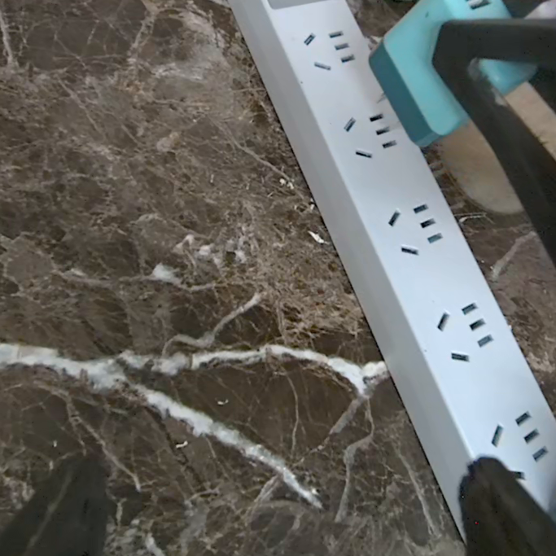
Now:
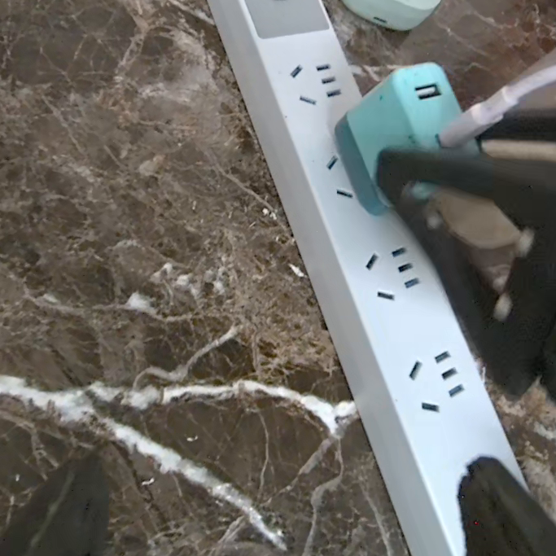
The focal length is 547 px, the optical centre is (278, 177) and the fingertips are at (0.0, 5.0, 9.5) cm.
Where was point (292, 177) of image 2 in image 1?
[311, 142]
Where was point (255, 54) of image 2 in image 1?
[268, 25]
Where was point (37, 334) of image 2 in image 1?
[66, 306]
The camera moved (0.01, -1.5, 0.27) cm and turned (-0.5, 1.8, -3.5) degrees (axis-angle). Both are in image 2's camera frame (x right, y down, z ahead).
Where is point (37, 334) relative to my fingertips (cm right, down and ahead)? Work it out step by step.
Match in image 1: (66, 306)
Lens distortion: small
Corrected for the turn = (66, 306) rotated by (0.5, -1.8, 3.5) degrees = (39, 289)
Disparity in y = 289 − 334 = -45 px
Pixels from centre = 289 − 177 = 112 px
Depth = (focal length × move down − pixels from centre × move ahead) ÷ disparity = (547 × (-1.5) − 112 × 0.27) ÷ (-45) = (-820.5 − 30.24) ÷ (-45) = -850.74 ÷ (-45) = 18.9 cm
Right of the camera ≈ -8.3 cm
Down from the camera ≈ 5.1 cm
Offset = (right, down, depth) − fingertips = (-8.3, 5.1, 18.9) − (0.0, 5.0, 9.5) = (-8.3, 0.1, 9.4) cm
Between the fingers? no
